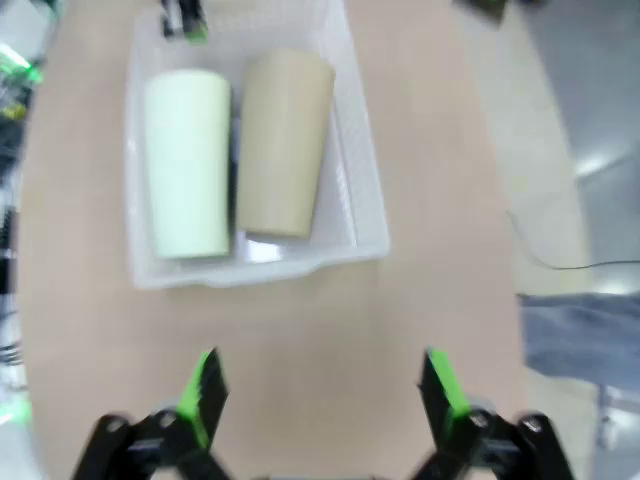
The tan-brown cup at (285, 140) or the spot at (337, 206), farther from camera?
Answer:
The spot at (337, 206)
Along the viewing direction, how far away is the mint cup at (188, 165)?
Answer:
27.3 cm
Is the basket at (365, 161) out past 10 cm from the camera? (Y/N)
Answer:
Y
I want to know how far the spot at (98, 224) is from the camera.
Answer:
34.4 cm
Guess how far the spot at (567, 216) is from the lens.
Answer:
129.3 cm
